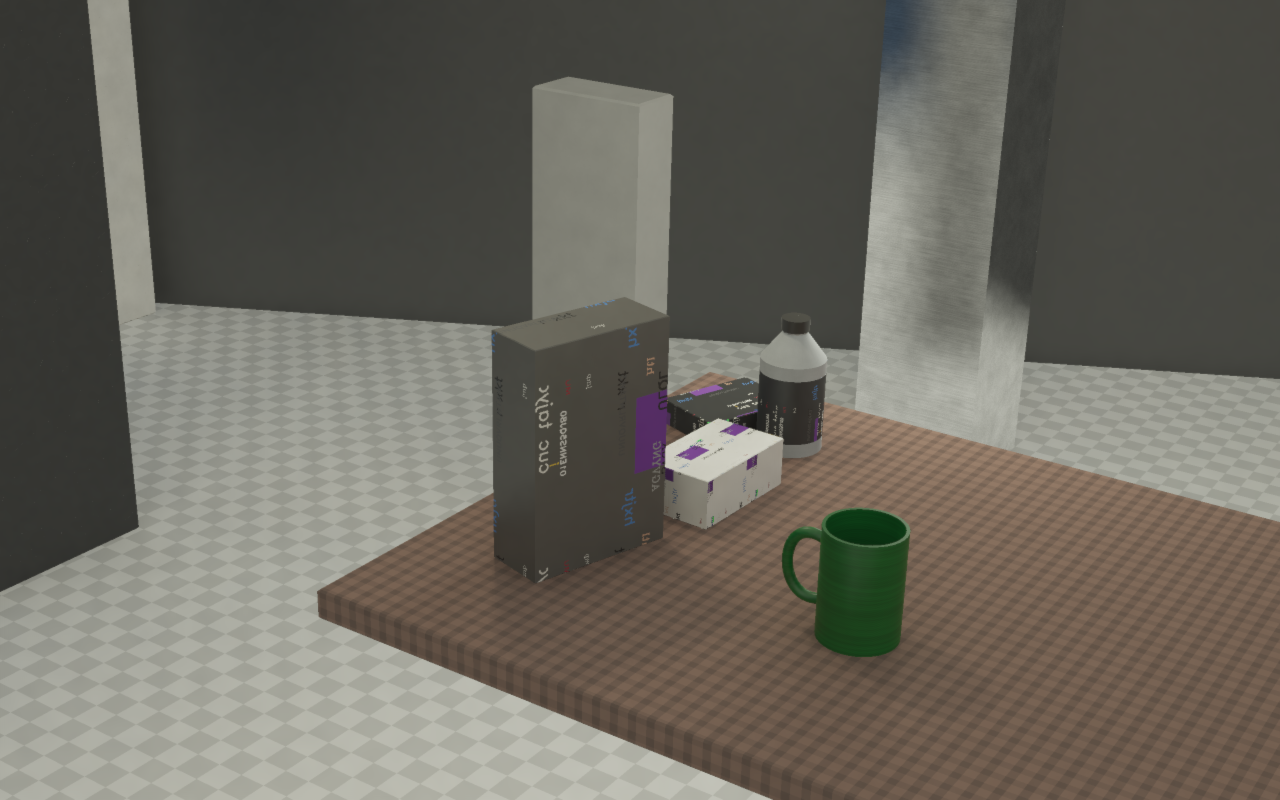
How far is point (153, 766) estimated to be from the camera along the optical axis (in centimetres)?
280.3

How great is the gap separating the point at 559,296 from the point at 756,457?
1.506 metres

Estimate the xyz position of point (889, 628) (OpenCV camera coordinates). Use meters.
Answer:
(0.209, 0.191, 1.455)

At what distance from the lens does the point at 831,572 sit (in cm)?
144.3

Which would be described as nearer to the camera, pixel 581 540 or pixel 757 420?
pixel 581 540

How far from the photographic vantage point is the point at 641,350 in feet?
5.101

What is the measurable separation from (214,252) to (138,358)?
0.444 metres

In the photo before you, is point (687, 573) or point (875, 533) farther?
point (687, 573)

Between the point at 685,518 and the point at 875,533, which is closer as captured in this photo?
the point at 875,533

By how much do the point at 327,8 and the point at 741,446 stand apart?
10.037ft

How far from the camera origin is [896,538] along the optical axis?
147.5 cm

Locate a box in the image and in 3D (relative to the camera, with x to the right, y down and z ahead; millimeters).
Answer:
(719, 472), at (76, 69, 1668)

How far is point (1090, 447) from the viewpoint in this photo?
4.064 m

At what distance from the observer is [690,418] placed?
1.862m

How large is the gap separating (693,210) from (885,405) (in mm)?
913

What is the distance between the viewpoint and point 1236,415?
426.4cm

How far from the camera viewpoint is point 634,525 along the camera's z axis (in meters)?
1.620

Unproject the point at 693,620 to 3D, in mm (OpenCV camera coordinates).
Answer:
(46, 191, 1508)
